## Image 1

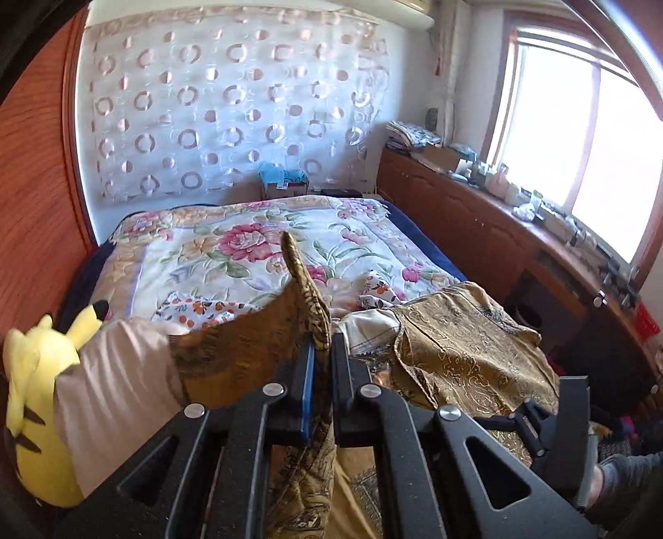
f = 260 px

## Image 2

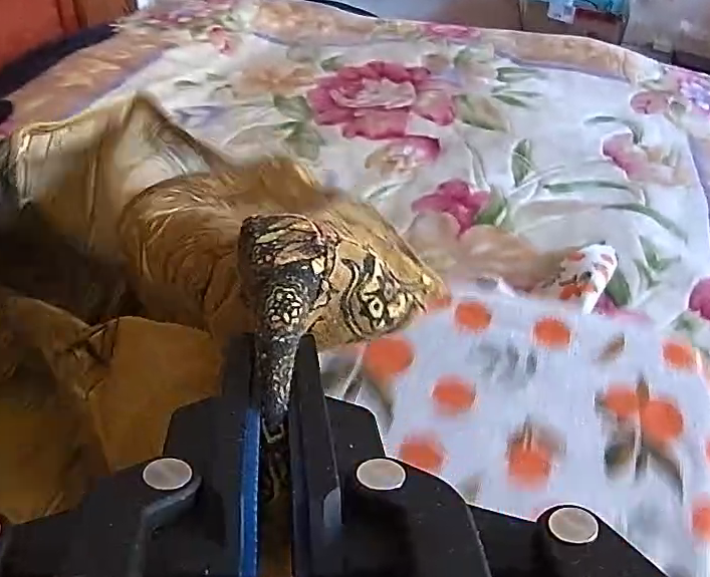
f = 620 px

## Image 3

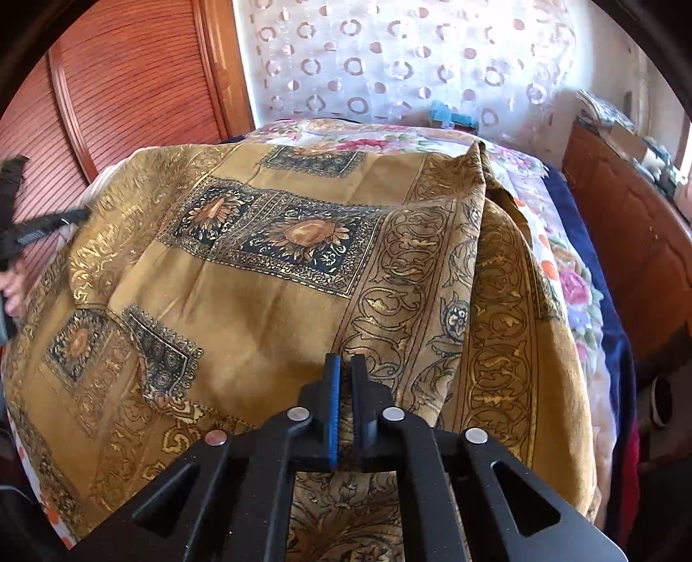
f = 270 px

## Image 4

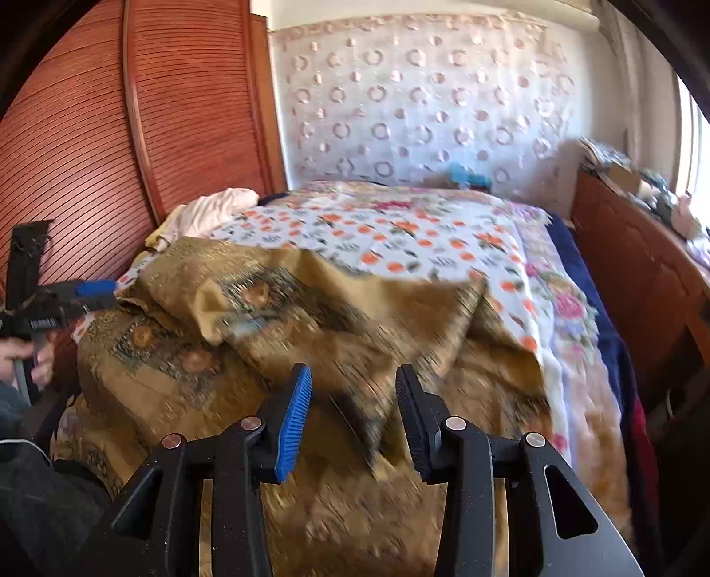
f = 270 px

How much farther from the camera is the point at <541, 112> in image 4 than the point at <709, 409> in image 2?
94.7 cm

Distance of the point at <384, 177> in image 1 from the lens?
187.2 cm

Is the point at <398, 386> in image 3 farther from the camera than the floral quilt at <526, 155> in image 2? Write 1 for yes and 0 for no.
0

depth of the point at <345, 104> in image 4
161.8 cm

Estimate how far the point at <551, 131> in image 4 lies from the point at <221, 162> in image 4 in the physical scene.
193.4 cm

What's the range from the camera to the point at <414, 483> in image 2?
8.7 cm

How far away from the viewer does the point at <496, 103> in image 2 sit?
87.2 cm

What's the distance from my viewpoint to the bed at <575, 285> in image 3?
44.5 cm

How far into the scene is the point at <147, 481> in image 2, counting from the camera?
7.9 cm

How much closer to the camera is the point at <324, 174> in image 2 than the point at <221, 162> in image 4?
22.4 cm

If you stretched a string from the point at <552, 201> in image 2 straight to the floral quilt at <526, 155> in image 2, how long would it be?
9.8 cm

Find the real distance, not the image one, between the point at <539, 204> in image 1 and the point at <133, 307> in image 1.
187.7 cm

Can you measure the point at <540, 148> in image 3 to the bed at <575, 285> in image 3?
140.8 cm

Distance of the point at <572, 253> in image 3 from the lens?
50.4 cm

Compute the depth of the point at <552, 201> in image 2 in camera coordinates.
69.7 cm

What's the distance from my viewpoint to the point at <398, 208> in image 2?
68.1 cm

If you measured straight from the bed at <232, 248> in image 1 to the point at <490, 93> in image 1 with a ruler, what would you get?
189.7 cm

